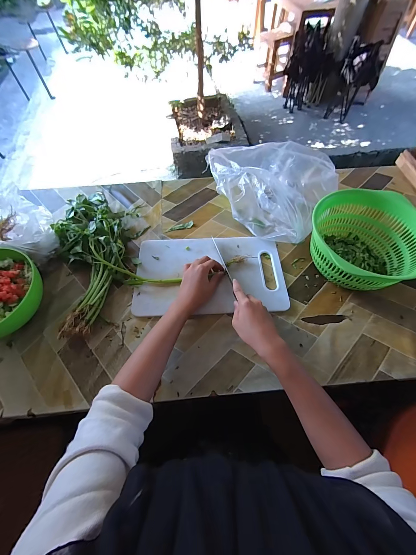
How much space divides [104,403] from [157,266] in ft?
0.991

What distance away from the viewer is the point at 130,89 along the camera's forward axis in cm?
200.8

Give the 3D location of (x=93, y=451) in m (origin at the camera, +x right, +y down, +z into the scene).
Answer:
(-0.123, 0.188, 0.254)

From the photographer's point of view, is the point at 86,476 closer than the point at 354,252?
Yes

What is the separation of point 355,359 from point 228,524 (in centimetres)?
36.7

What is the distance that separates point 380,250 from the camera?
0.539 metres

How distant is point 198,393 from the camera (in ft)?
1.356

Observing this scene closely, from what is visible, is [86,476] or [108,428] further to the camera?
[108,428]

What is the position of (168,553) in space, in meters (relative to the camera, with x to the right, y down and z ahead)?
(-0.027, 0.190, 0.162)

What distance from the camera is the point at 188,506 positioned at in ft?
0.636

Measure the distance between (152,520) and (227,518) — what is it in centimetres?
5.9

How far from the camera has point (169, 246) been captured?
0.573m

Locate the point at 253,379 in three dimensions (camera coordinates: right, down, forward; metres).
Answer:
(0.082, 0.184, 0.427)

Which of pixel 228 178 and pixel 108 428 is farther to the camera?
pixel 228 178

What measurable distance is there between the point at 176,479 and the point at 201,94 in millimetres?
2545

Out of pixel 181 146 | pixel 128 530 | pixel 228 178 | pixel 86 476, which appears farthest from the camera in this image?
pixel 181 146

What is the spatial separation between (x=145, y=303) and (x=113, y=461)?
28.5 cm

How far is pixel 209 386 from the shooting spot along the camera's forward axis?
0.419 m

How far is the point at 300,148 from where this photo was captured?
21.74 inches

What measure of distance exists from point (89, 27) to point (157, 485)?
209.3 cm

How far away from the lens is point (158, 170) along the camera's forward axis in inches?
89.23

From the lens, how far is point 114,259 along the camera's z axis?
0.533 m

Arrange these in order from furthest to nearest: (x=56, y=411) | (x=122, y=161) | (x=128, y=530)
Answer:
1. (x=122, y=161)
2. (x=56, y=411)
3. (x=128, y=530)
